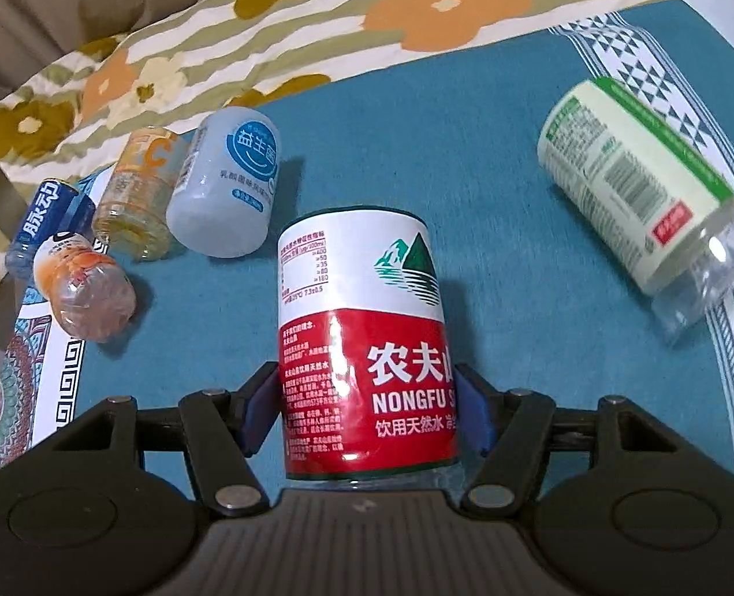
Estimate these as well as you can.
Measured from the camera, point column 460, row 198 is twenty-two centimetres away.
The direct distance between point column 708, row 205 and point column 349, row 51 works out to sixty-three centimetres.
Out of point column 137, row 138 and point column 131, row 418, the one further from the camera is point column 137, row 138.
